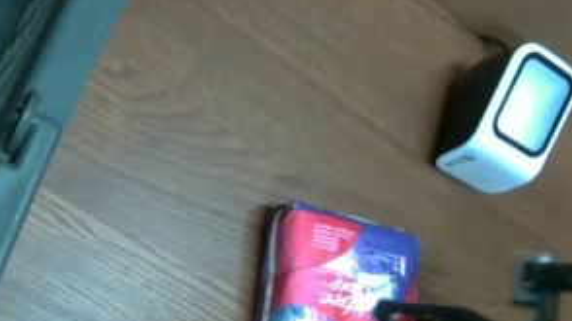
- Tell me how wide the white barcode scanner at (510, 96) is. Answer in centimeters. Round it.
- around 11 centimeters
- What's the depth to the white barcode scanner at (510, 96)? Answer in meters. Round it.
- around 0.57 meters
